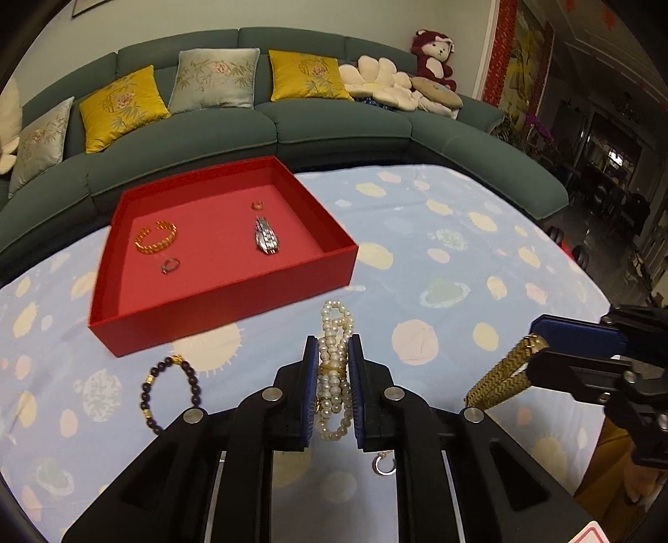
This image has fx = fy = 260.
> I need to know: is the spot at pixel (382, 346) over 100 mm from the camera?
Yes
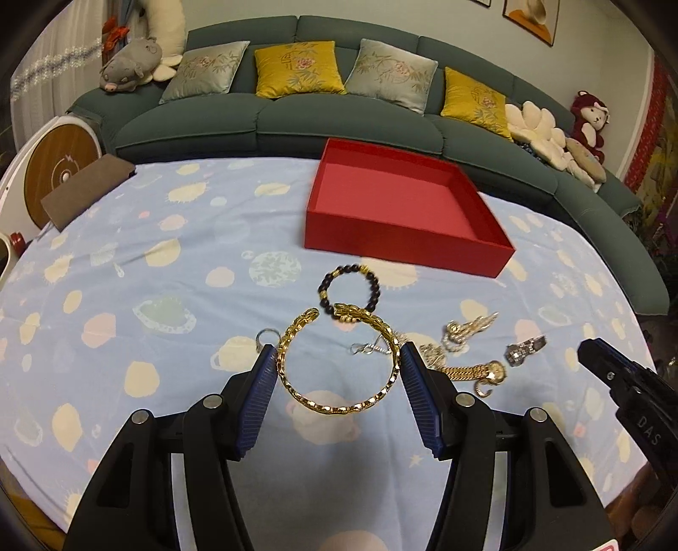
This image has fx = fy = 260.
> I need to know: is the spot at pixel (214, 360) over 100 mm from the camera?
Yes
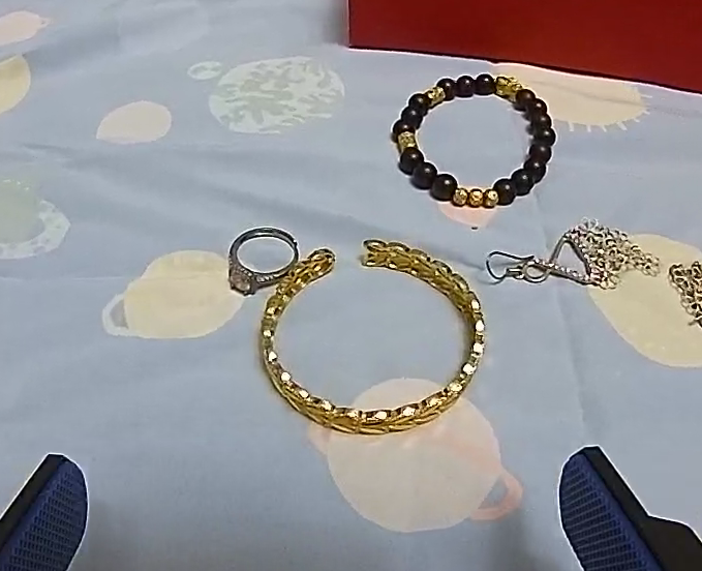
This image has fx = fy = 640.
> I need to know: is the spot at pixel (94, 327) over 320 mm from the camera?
No
